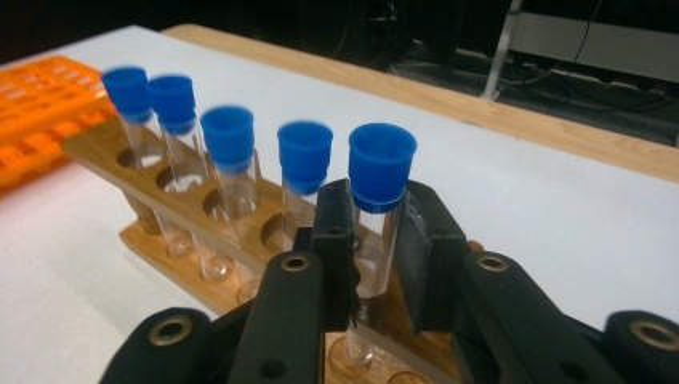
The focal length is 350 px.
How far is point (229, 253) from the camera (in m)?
0.13
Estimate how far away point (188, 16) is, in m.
1.38
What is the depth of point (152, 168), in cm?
15.5
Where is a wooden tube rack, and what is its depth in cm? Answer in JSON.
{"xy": [413, 360], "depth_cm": 8.1}
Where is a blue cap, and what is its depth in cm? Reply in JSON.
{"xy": [383, 144], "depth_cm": 7.4}
